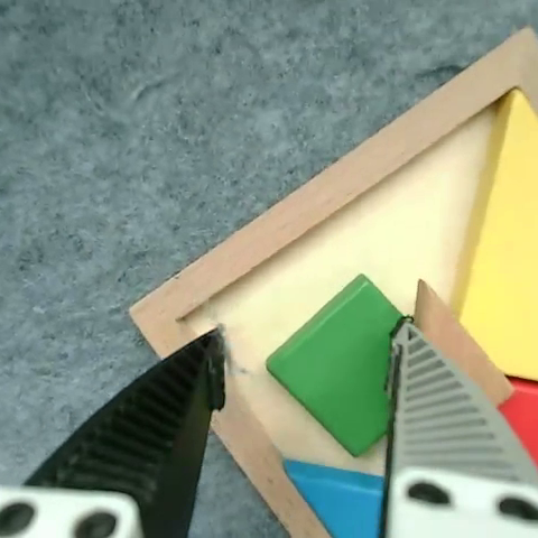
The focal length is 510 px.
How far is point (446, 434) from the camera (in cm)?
8.6
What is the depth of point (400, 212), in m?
0.134
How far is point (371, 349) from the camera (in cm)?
13.1
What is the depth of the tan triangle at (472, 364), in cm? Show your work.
Real size ≈ 3.4 cm
Edge pixels: (416, 298), (504, 400)
Size in the image = sqrt((504 - 416)^2 + (400 - 298)^2) = 135 px
Depth = focal length * real size / size in the image = 510 * 3.4 / 135 = 12.8 cm
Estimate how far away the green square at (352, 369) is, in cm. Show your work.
Real size ≈ 3.1 cm
Edge pixels: (310, 412), (393, 328)
Size in the image = sqrt((393 - 310)^2 + (412 - 328)^2) = 118 px
Depth = focal length * real size / size in the image = 510 * 3.1 / 118 = 13.4 cm
